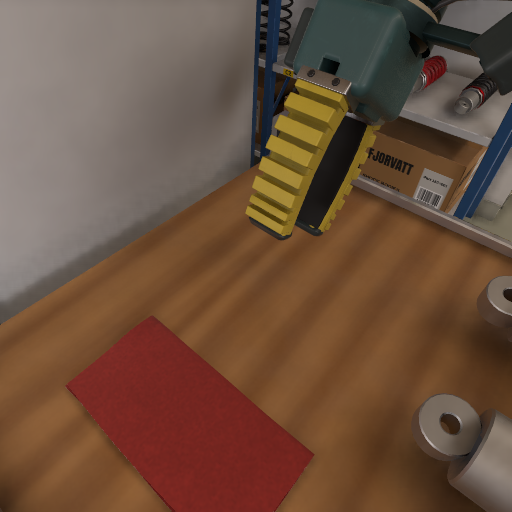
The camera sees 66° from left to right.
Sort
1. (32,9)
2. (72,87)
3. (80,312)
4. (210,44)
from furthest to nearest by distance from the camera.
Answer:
(210,44), (80,312), (72,87), (32,9)

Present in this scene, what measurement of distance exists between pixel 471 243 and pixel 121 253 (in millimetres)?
391

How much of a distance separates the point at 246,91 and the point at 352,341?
0.345 metres

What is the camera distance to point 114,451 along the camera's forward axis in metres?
0.278

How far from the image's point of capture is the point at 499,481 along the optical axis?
0.726 feet

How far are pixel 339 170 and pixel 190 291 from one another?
18.5cm

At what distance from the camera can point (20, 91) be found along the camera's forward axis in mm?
302

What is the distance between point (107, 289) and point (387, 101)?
0.962 ft

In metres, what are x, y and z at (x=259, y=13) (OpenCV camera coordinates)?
(0.004, -0.291, 0.471)

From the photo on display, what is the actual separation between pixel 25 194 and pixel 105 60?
0.137m

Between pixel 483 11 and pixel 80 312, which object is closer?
pixel 80 312

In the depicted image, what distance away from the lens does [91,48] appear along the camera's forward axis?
32.8 centimetres

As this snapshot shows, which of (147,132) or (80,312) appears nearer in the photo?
(80,312)

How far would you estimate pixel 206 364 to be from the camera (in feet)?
1.073

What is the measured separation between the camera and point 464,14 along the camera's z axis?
1475 mm

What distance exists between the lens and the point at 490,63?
0.183 metres

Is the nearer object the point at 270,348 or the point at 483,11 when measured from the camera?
the point at 270,348

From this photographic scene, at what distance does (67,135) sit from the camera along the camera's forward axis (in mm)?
349

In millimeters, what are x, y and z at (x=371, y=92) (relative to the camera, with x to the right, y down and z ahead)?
(64, -90, 216)

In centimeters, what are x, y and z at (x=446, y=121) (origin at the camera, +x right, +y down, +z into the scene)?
(62.2, -43.9, 128.0)

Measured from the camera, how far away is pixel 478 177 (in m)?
1.293

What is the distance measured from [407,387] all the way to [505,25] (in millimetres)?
257

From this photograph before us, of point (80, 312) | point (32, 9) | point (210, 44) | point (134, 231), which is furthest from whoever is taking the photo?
point (134, 231)
